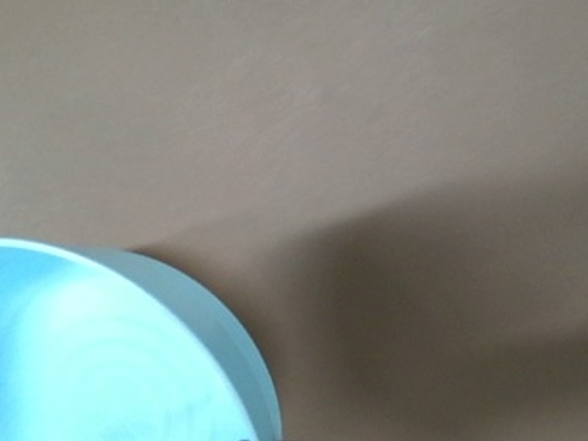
Report the depth value at the spot at [235, 190]. Reply in plain English.

Roughly 0.309 m from the viewpoint.

I'm trying to figure out how much farther back the spot at [125, 86] is than the spot at [563, 291]. Any idea? Reply in plain English.

It's 0.057 m farther away.

In this photo, does the spot at [86, 327] lie less than 0.1 m from the point the shot was taken from?

nope

Distance of the spot at [125, 98] from the lens? Reply in plain English.

About 0.322 m from the camera.

When you look at this picture and think about how far things are from the camera, which would you say is nearer, the spot at [493, 142] or the spot at [82, 19]? Reply in plain English.

That's the spot at [493, 142].

